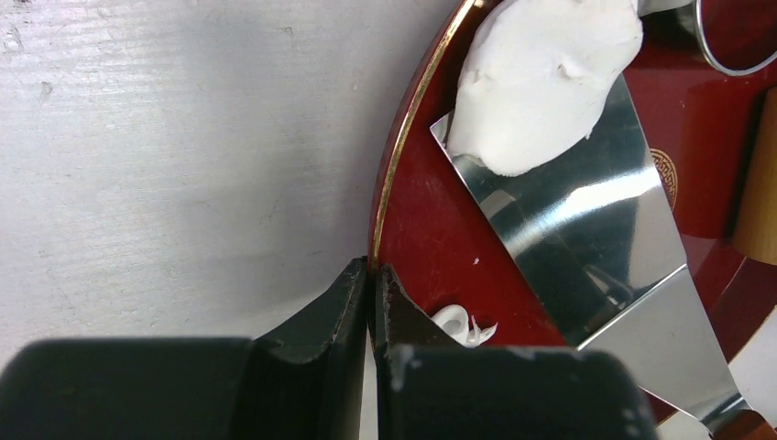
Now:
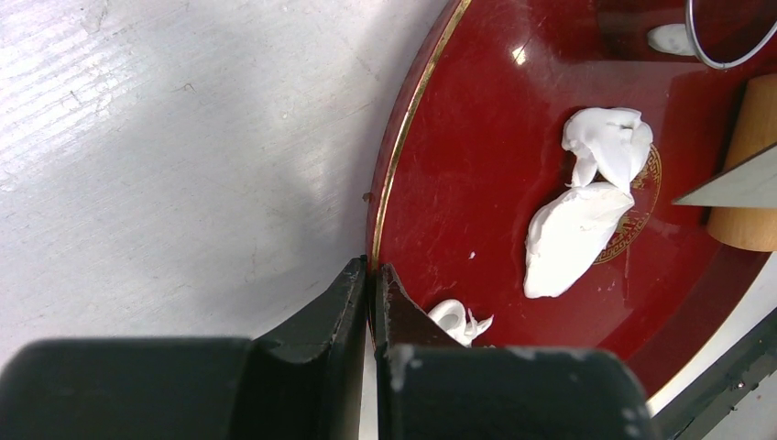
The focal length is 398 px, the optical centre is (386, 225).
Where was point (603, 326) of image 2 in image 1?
hidden
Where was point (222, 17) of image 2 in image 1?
out of view
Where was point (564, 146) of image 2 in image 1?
hidden
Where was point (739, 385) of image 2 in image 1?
out of view
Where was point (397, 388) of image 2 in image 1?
on the gripper
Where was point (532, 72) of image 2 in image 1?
hidden
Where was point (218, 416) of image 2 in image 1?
on the gripper
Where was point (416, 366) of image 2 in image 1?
on the gripper
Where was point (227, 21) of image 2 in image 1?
out of view
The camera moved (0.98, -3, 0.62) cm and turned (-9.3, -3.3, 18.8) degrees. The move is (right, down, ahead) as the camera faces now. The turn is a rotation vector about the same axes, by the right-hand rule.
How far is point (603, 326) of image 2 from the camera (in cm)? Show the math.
Match in image 1: hidden, so can't triangulate
Estimated depth ≈ 24.4 cm
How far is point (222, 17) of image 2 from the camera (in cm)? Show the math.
Match in image 1: out of view, so can't triangulate
Estimated depth ≈ 10.7 cm
